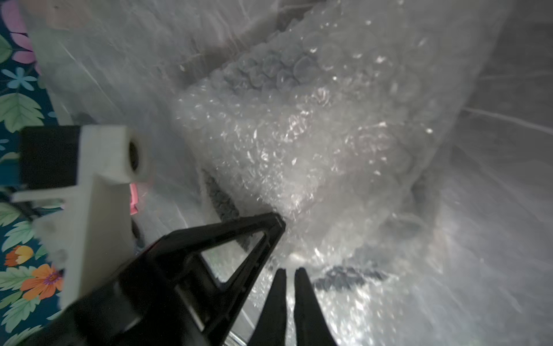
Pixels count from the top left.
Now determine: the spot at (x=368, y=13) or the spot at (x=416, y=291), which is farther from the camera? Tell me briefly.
The more distant is the spot at (x=416, y=291).
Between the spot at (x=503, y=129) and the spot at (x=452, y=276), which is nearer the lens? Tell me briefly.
the spot at (x=503, y=129)
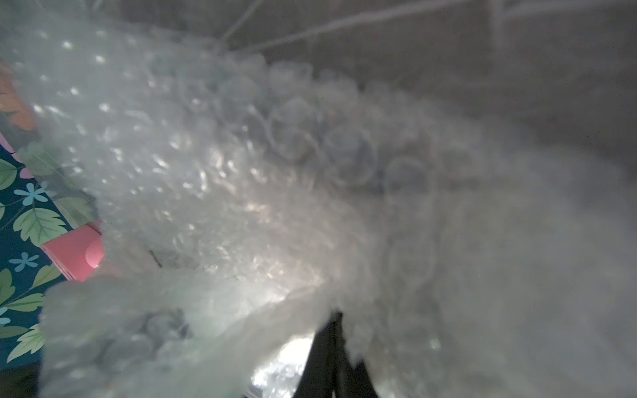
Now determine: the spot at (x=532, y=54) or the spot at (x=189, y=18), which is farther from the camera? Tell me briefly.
The more distant is the spot at (x=189, y=18).
